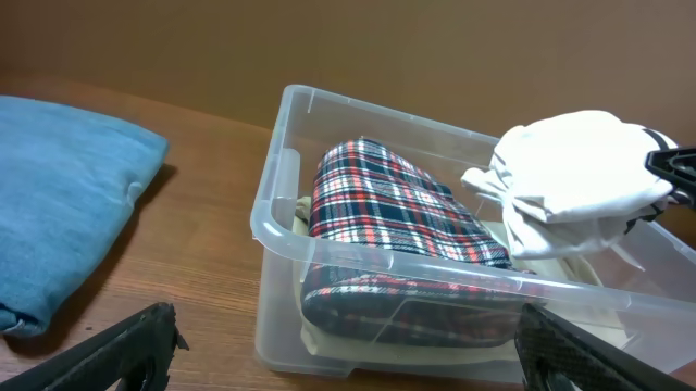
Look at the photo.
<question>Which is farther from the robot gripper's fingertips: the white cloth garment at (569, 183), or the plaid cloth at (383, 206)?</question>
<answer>white cloth garment</answer>
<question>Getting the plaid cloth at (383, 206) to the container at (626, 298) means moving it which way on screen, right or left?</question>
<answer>right</answer>
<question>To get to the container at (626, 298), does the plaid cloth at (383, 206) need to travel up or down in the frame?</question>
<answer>down</answer>
